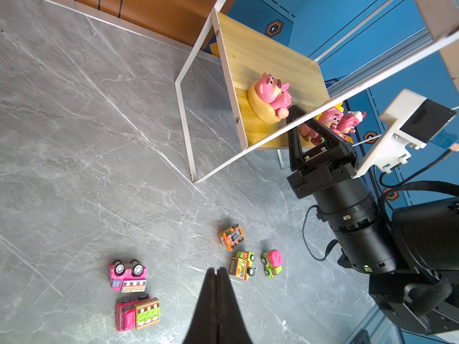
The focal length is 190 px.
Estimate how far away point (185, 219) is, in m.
0.341
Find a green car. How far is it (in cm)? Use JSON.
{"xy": [270, 258], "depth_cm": 39.2}
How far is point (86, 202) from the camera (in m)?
0.268
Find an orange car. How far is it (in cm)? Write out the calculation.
Position in the image: (232, 235)
Edge pixels: (222, 244), (242, 230)
Span in the image = sqrt((242 - 222)**2 + (244 - 230)**2) = 24 px
Actual span ~ 4.5 cm
Depth = focal length * actual span / span in the image = 190 * 4.5 / 24 = 35.6 cm
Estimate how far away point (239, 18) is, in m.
0.447
